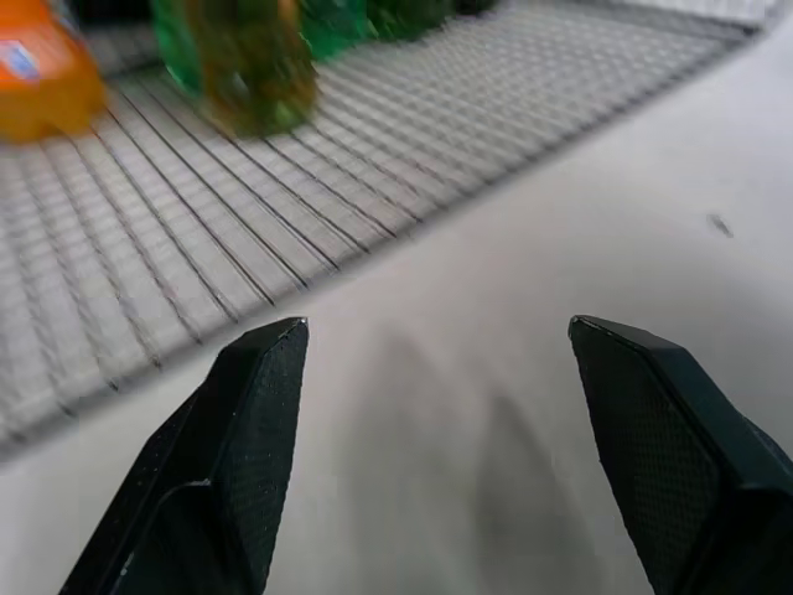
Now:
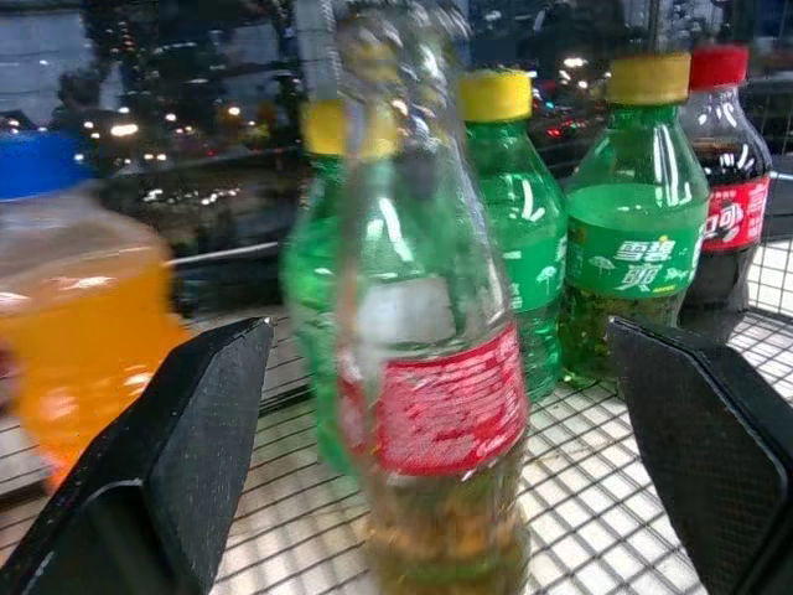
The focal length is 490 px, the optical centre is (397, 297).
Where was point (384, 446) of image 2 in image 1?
out of view
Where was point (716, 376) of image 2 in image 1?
on the gripper
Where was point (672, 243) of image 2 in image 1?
out of view
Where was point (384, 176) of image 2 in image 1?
out of view
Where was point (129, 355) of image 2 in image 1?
out of view
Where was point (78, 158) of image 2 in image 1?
out of view
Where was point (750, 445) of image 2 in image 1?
on the gripper
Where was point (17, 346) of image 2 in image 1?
out of view
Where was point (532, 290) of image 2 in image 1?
out of view
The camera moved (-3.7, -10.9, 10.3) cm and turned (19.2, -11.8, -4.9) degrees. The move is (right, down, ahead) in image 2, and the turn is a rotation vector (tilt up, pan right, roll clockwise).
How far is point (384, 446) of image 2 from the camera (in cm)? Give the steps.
Same point in image 1: out of view, so can't triangulate
Depth ≈ 12.8 cm
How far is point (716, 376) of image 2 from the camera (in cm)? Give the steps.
Same point in image 1: it moves with the camera, so can't triangulate
Depth ≈ 7.1 cm
